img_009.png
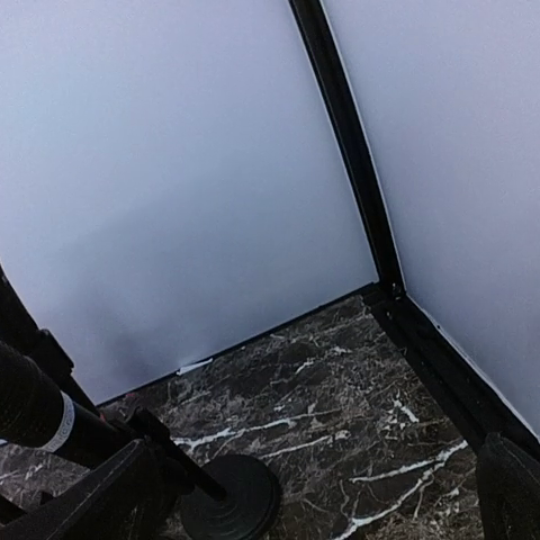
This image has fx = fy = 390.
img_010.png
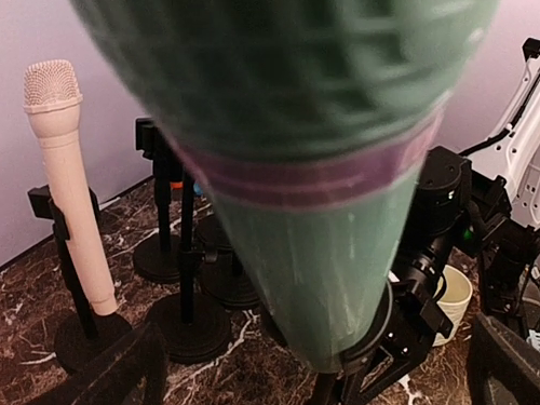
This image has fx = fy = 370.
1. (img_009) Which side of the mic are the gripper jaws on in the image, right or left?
right
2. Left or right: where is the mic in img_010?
left
